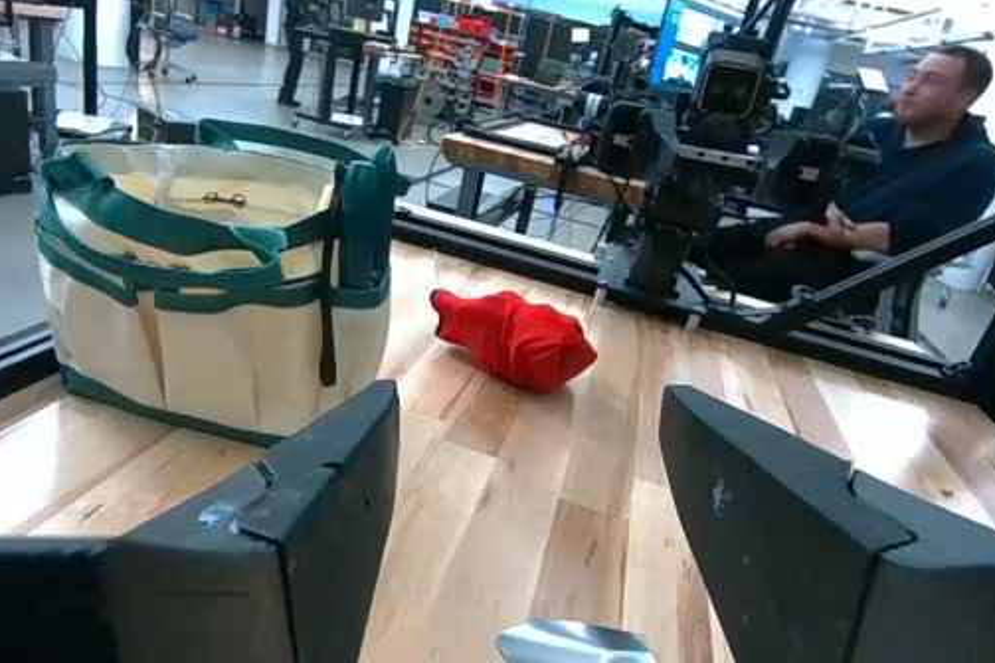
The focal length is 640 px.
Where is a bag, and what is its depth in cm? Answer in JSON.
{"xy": [214, 244], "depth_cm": 30.6}
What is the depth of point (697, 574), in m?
0.36
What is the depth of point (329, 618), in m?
0.07
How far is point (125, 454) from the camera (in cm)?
35.1
